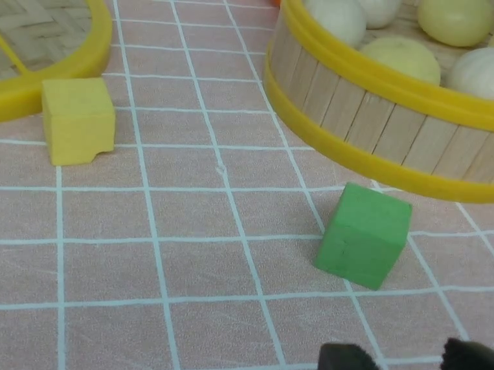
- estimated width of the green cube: 1.5 inches
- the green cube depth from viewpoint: 11.8 inches
